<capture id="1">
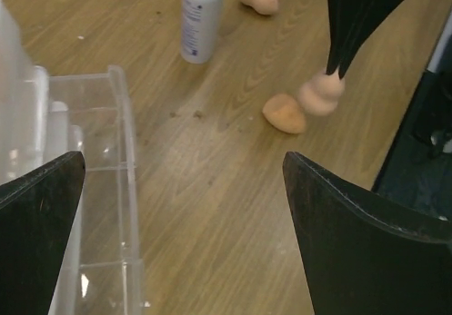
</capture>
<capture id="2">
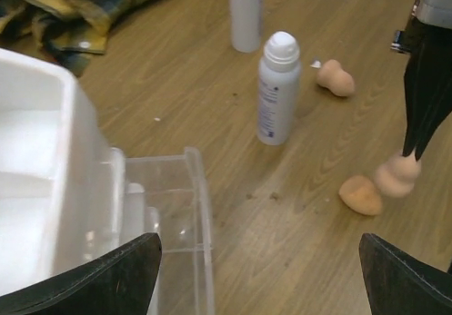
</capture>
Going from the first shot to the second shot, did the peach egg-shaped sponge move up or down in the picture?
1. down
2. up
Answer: 1. down
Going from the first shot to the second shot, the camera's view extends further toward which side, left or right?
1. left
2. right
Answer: 1. left
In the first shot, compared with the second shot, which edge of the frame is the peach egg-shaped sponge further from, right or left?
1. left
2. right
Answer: 2. right
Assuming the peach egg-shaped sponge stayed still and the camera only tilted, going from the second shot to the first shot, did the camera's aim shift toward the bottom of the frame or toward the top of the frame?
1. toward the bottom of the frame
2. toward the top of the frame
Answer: 1. toward the bottom of the frame
